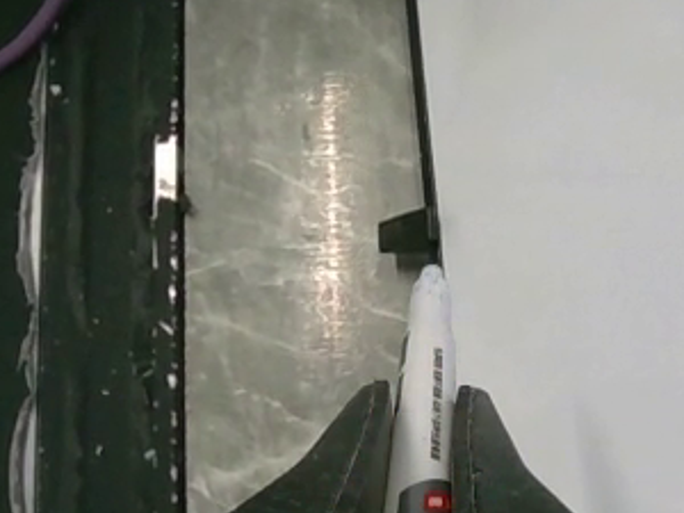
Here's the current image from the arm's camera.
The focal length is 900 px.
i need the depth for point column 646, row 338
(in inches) 11.1
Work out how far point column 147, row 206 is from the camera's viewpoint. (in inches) 16.1
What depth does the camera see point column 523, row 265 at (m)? 0.320
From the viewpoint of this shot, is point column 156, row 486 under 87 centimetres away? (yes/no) yes
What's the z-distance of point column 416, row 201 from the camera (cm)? 38.5
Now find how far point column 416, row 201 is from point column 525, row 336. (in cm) 9.3
